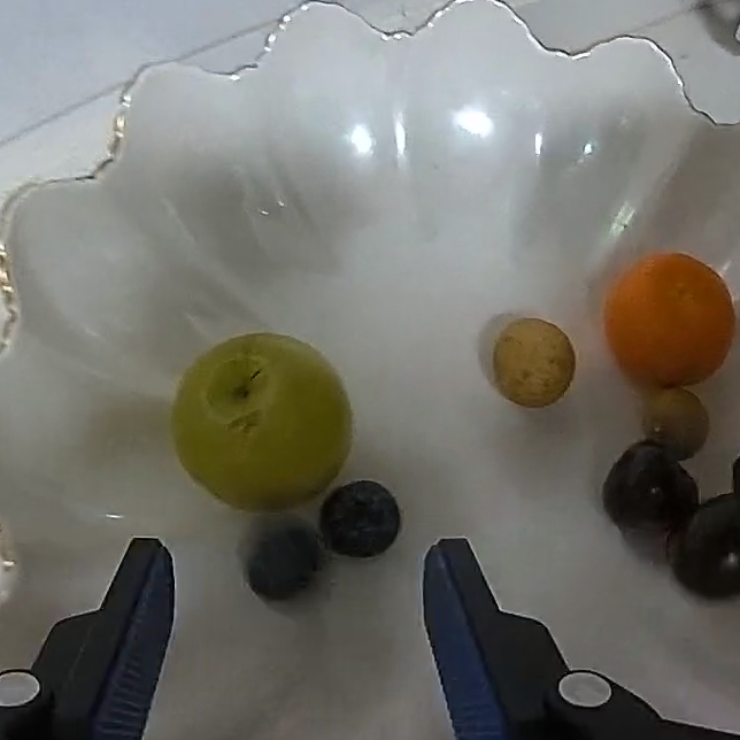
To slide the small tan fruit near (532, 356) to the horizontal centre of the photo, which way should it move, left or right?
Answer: left
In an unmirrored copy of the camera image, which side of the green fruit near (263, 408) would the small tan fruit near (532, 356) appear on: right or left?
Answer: right
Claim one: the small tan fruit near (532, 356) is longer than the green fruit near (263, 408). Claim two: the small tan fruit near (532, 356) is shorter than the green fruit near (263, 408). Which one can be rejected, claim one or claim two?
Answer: claim one
